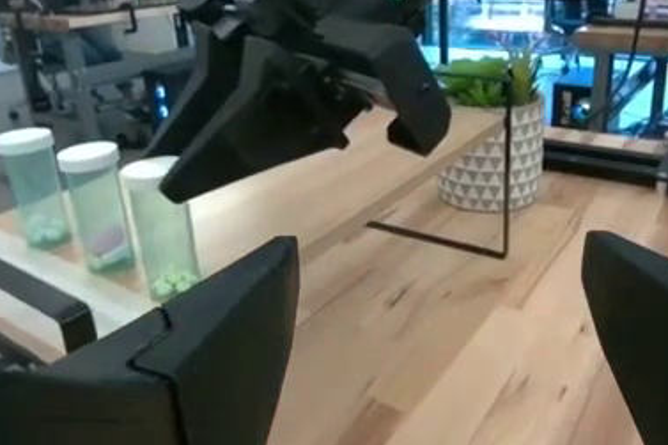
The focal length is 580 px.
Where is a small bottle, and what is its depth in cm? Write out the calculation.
Location: (87, 162)
Edge pixels: (86, 144), (105, 272)
Size in the image = sqrt((105 - 86)^2 + (272 - 144)^2) = 129 px
Physical size ≈ 6.5 cm
Depth = focal length * physical size / size in the image = 580 * 6.5 / 129 = 29.2 cm
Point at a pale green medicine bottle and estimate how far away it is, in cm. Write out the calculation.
Location: (162, 218)
Edge pixels: (137, 234), (189, 222)
Size in the image = sqrt((189 - 137)^2 + (234 - 222)^2) = 53 px
Physical size ≈ 2.3 cm
Depth = focal length * physical size / size in the image = 580 * 2.3 / 53 = 25.2 cm
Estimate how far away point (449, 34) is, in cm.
432.3
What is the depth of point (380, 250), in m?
0.597
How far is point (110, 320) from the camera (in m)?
0.249
